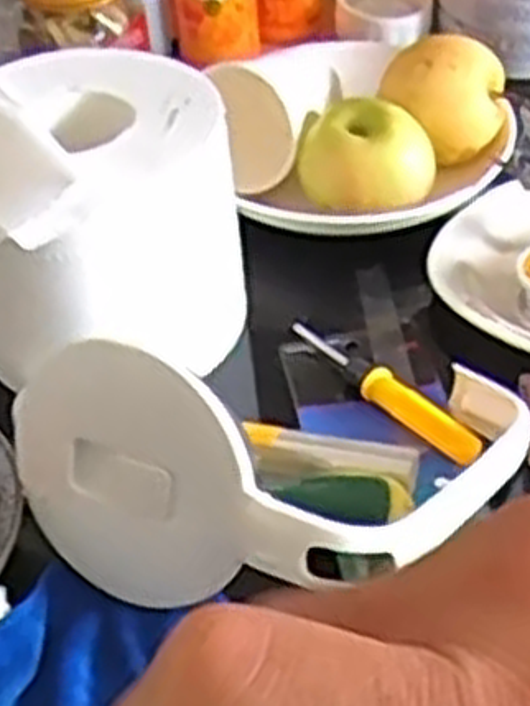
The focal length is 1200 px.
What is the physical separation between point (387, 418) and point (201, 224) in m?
0.132

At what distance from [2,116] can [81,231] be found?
0.072 m

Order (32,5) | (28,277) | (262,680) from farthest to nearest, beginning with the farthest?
(32,5) > (28,277) > (262,680)

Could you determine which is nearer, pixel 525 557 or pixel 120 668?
pixel 525 557

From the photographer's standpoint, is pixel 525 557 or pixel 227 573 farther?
pixel 227 573

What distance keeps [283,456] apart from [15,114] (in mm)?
194

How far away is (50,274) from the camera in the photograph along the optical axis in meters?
0.562

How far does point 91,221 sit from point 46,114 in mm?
75

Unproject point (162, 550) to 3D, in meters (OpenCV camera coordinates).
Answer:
(-0.043, 0.083, 0.502)

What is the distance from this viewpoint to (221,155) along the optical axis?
0.598 m

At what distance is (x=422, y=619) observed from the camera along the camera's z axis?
0.536 feet

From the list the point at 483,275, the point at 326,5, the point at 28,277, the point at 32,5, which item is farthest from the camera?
the point at 326,5

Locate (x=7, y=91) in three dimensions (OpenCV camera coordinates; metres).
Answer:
(-0.118, -0.119, 0.592)

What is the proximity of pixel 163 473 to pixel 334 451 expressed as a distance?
9.6cm

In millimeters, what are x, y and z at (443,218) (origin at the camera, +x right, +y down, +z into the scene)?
(99, -74, 673)

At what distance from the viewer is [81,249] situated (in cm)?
54.3

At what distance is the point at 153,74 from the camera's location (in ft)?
1.980

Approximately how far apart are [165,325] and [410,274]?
15.3cm

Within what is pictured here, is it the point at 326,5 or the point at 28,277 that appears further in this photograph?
the point at 326,5

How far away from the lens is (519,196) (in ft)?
2.216

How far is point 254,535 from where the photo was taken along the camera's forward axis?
18.63 inches

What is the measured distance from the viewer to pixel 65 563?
1.756 feet

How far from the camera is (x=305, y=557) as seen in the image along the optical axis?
1.523ft
